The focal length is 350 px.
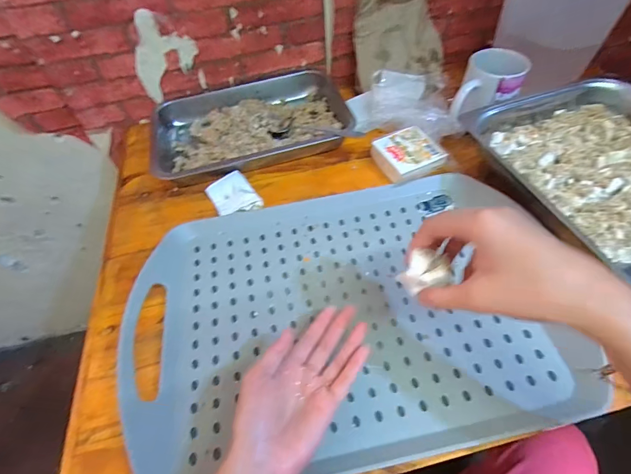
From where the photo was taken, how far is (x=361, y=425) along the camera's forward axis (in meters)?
0.310

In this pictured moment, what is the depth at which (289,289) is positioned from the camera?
39.8cm

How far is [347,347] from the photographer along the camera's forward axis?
0.316 m

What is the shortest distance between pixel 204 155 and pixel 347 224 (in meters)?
0.254

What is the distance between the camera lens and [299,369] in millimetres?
309

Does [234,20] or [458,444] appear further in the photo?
[234,20]

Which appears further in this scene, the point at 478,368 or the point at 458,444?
the point at 478,368

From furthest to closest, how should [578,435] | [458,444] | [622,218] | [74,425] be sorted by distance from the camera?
1. [578,435]
2. [622,218]
3. [74,425]
4. [458,444]

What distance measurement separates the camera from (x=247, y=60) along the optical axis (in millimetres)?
589

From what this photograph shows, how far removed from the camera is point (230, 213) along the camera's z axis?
0.467m

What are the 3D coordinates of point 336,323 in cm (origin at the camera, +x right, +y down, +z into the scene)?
(2.0, 8.4, 33.5)

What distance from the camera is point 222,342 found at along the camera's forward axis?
36.4 cm

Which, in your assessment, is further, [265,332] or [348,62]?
[348,62]

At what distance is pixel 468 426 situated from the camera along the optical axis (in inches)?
11.94

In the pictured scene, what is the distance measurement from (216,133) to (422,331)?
43.0 cm

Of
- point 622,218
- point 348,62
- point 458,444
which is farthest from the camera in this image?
point 348,62

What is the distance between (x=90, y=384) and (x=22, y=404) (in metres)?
1.114

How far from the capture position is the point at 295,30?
57.0 cm

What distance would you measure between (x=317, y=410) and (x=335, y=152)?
14.86 inches

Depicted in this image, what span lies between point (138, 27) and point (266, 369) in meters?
0.524

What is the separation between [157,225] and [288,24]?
381 millimetres

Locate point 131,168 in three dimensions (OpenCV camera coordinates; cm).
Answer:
(-29.4, -10.8, 55.1)

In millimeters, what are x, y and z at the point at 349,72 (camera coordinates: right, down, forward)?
(63, -307, 647)
